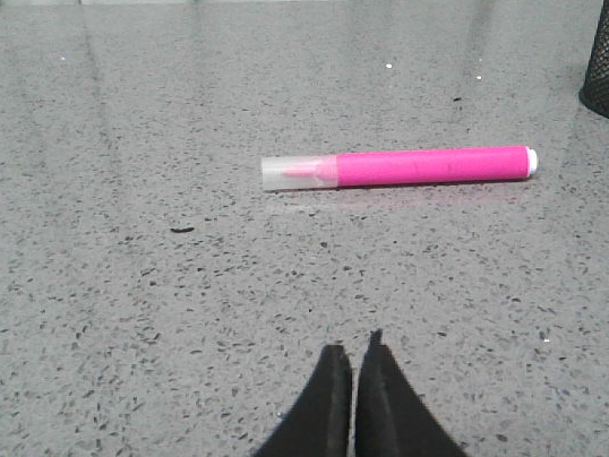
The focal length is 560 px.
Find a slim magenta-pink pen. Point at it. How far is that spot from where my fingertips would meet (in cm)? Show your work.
Where the fingertips would meet: pixel (354, 385), depth ≈ 11.6 cm
Slim magenta-pink pen: pixel (421, 166), depth ≈ 26.3 cm
Forward = object depth - fingertip depth = 26.3 - 11.6 = 14.7 cm
Right of the fingertips ≈ 3.1 cm
Down from the fingertips ≈ -6.1 cm
Distance = √(forward² + right² + down²) = √(14.7² + 3.1² + (-6.1)²) = 16.2 cm
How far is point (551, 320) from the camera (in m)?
0.193
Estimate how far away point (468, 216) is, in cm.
24.7
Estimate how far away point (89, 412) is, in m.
0.162
